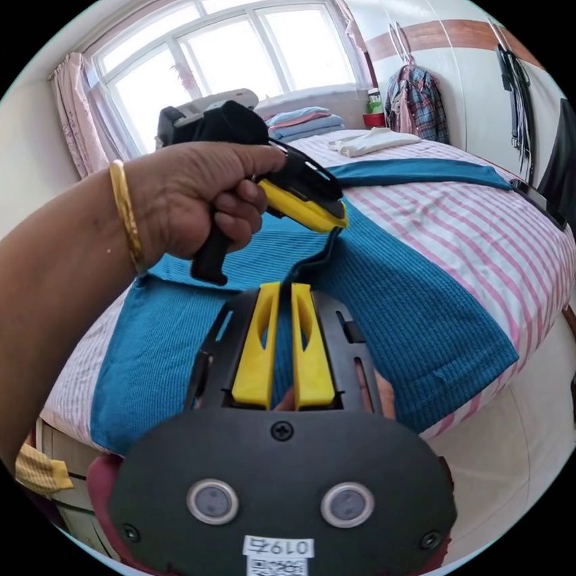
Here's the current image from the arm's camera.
Q1. Distance from the point at x=315, y=117 to the point at x=392, y=345? (Unit: m)
A1. 2.344

Q2. Determine whether the point at x=280, y=238 or the point at x=361, y=301 is closer to the camera.
A2. point at x=361, y=301

Q3. Give the depth of the point at x=410, y=276 relative to the camera. (Unit: m)
A3. 0.250

Q4. Please report the distance between the lens and the point at x=353, y=247. (Unit: m)
A4. 0.335

Q5. the depth at the point at x=315, y=117? (Unit: m)
A5. 1.540

